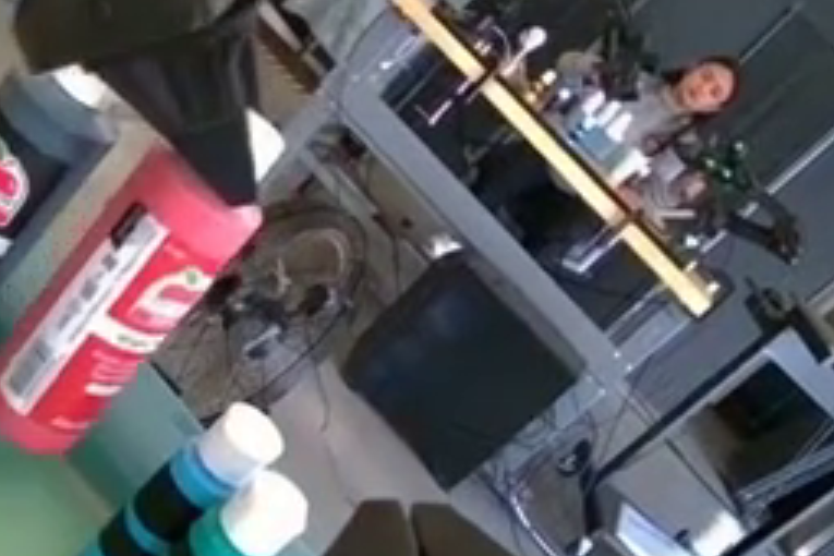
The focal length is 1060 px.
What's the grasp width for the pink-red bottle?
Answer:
4.6 cm
